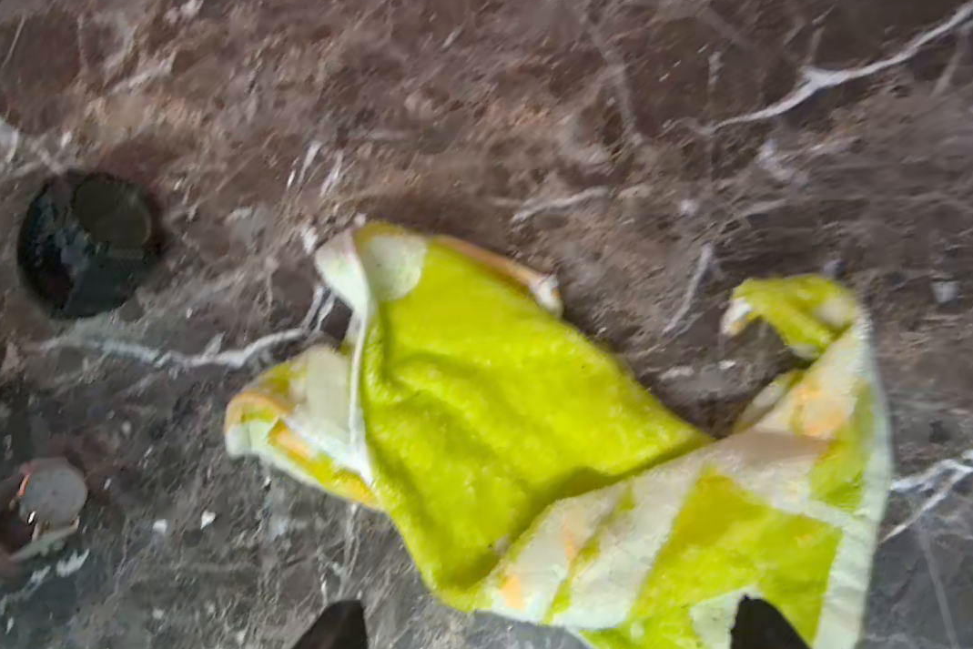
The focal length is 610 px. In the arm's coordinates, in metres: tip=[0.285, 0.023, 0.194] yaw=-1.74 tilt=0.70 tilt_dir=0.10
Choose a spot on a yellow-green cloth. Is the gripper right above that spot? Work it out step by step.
Yellow-green cloth: at (571, 512)
Going straight down, the gripper lands at: (631, 501)
Error right in the image ≈ -0.025 m
Error up in the image ≈ -0.005 m
Image right, in the arm's axes = (cos(yaw), sin(yaw)) = (cos(-1.74), sin(-1.74)) = (-0.168, -0.986)
Image up, in the arm's axes = (-sin(yaw), cos(yaw)) = (0.986, -0.168)
Move = error right · image right + error up · image up = -0.025 · (-0.168, -0.986) + (-0.005) · (0.986, -0.168) = (-0.001, 0.025) m
Target = tip + move = (0.285, 0.023) + (-0.001, 0.025) = (0.284, 0.048) m
Distance to move = √((-0.001)² + 0.025²) = 0.025 m
Lined up (within 0.02 m)? 0.025 ≥ 0.02, so no
